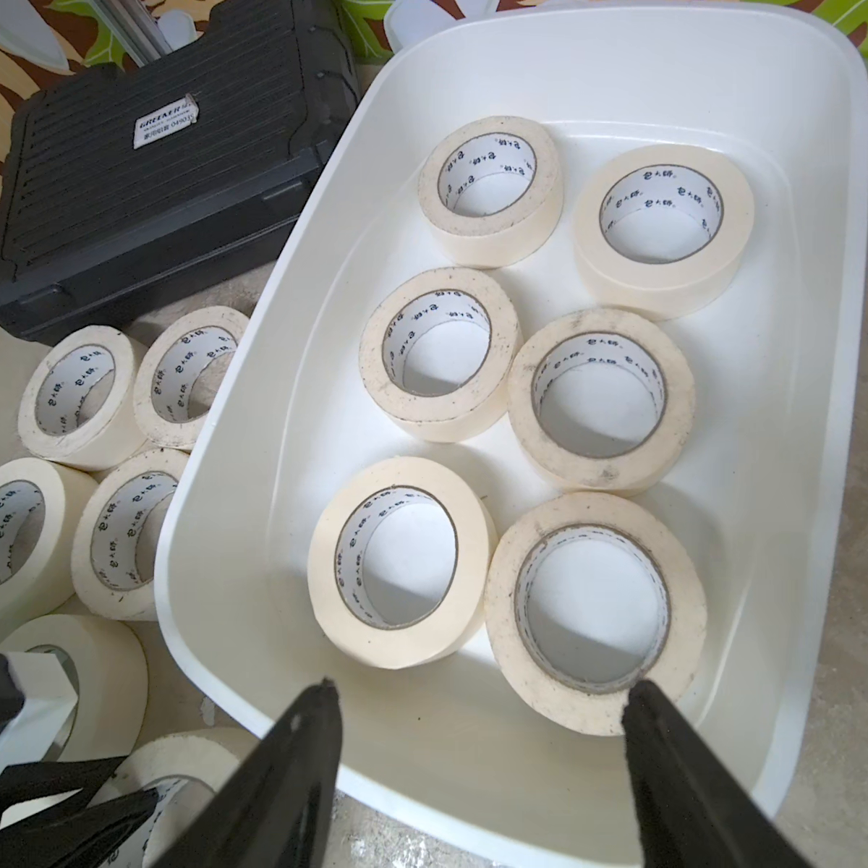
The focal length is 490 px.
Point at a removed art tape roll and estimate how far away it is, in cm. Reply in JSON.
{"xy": [581, 703], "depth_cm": 24.5}
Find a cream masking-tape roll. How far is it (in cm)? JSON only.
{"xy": [663, 212], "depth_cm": 37.7}
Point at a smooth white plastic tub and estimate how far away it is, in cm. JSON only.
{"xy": [741, 79], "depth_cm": 33.4}
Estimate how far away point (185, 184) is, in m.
0.407
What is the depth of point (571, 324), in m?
0.321
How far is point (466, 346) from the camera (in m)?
0.379
